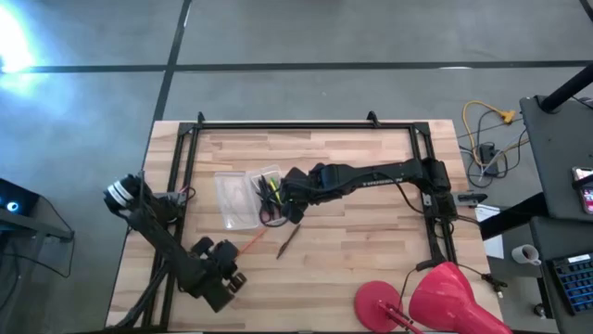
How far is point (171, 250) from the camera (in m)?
0.66
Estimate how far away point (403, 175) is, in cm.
65.3
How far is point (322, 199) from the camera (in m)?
0.68
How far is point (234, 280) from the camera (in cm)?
83.9
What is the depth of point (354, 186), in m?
0.67
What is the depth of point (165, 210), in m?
0.88
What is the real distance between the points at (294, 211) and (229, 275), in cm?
27.0
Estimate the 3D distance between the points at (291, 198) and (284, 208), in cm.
11.1
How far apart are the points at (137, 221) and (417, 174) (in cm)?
60.9
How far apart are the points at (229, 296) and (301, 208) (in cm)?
29.4
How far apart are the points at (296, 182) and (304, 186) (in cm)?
2.1
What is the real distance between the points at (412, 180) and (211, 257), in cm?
56.6
